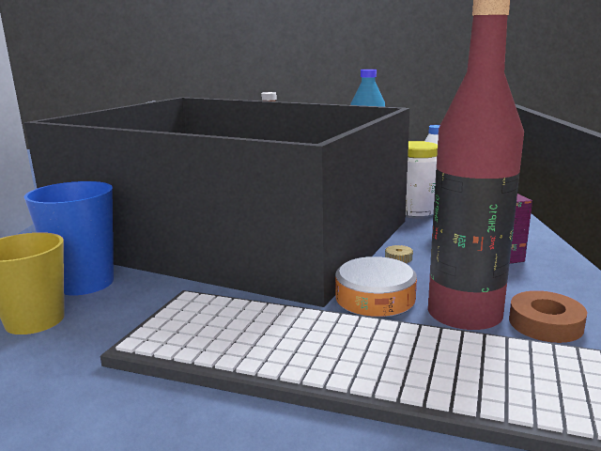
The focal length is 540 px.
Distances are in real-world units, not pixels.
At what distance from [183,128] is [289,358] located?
1.931ft

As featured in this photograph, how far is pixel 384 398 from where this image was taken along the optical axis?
1.308 ft

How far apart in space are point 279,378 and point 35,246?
30.6cm

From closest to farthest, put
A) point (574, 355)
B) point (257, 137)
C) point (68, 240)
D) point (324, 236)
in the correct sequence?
point (574, 355), point (324, 236), point (68, 240), point (257, 137)

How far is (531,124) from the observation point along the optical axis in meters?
1.115

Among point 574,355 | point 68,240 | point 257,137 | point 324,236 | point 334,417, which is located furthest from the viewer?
point 257,137

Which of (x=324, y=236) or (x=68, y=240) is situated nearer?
(x=324, y=236)

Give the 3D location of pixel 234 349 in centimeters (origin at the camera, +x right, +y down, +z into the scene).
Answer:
(-5.6, 10.5, 46.6)

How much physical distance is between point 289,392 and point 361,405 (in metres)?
0.056

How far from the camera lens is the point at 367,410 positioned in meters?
0.396

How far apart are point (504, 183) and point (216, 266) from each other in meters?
0.322

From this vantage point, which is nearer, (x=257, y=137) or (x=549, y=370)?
(x=549, y=370)

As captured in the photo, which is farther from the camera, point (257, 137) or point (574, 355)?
point (257, 137)

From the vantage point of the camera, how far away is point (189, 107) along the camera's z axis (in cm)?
92.3

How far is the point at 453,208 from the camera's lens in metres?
0.486

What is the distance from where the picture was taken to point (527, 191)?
3.744 feet

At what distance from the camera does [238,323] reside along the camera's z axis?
0.507 meters

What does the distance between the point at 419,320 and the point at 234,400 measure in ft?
0.671

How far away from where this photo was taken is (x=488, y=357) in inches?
17.37

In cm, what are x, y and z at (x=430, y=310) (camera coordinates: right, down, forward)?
(13.2, 8.6, 54.3)

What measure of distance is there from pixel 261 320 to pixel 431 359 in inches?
6.36

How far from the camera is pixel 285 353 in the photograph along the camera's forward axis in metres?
0.457

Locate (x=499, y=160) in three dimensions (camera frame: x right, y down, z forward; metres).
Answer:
(0.171, -0.056, 0.459)
